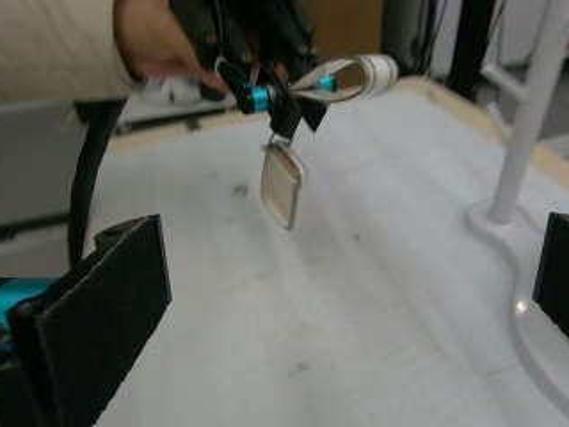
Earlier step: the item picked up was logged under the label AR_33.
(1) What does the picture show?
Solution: A hand-held black gripper holds a looped pale strap with a small tag hanging below it, over a white tabletop with a white stand on the right.
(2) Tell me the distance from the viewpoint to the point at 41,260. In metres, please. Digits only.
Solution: 1.288
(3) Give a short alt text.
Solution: Gripper dangling a tagged strap over a table
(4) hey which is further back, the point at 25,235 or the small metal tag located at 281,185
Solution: point at 25,235
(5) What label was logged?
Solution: AR_33
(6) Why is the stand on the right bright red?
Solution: The stand on the right is white, not red.
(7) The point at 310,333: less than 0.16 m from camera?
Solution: no
